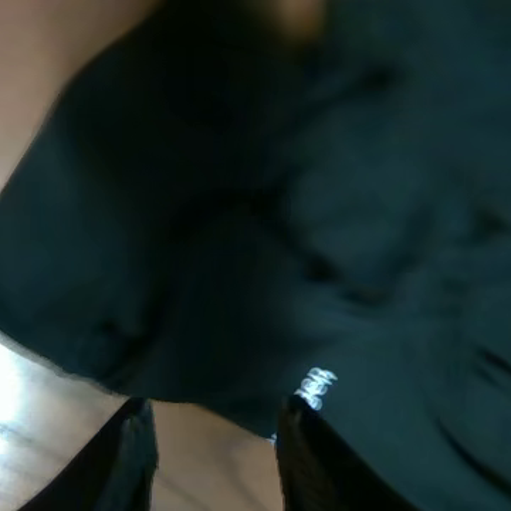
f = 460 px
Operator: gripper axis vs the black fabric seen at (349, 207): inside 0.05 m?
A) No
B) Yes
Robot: A) No
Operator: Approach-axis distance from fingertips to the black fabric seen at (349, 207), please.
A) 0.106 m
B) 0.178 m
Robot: B) 0.178 m
